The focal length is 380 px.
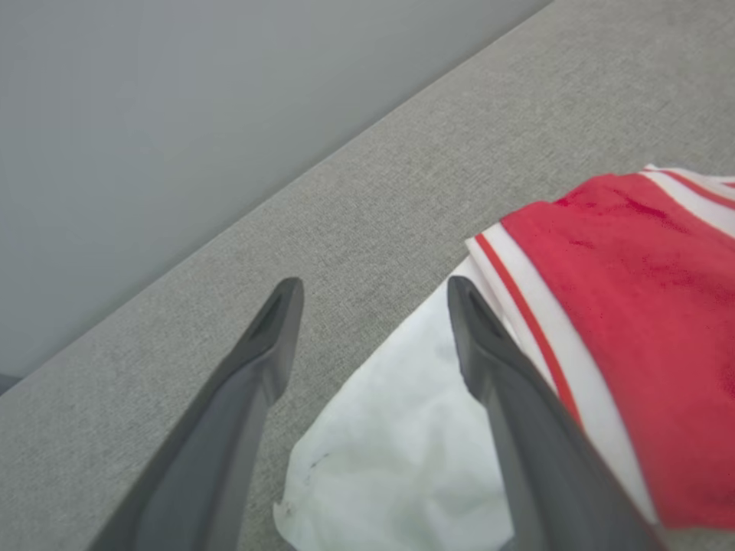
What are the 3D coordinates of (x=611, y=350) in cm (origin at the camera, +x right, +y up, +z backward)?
(8.3, -2.6, -12.8)

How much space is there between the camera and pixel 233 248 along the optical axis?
0.200m

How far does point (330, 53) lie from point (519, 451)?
410mm

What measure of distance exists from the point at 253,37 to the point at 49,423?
0.331 meters

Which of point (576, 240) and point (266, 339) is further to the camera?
point (576, 240)

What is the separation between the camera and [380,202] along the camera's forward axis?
19.2 centimetres

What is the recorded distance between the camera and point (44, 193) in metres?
0.333

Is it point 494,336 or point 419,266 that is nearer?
point 494,336

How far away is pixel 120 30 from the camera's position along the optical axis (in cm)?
27.1

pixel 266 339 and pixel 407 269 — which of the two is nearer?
pixel 266 339

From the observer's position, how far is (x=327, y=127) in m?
0.434

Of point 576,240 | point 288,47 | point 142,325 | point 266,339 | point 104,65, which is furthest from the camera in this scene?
point 288,47

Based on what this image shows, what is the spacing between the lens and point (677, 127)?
0.179 metres

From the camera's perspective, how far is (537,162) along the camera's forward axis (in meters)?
0.184

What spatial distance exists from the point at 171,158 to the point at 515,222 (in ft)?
1.154

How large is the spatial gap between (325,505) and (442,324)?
0.077m

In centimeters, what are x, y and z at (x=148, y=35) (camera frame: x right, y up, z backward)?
(-17.6, 19.4, -28.3)

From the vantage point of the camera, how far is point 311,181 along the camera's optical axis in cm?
21.8

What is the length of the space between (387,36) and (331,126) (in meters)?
0.113

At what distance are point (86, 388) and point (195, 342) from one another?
0.058 metres

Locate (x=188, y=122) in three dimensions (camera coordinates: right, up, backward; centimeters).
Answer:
(-17.6, 15.1, -35.5)

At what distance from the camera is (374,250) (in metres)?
0.176

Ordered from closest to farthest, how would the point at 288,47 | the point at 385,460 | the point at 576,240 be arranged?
the point at 385,460
the point at 576,240
the point at 288,47
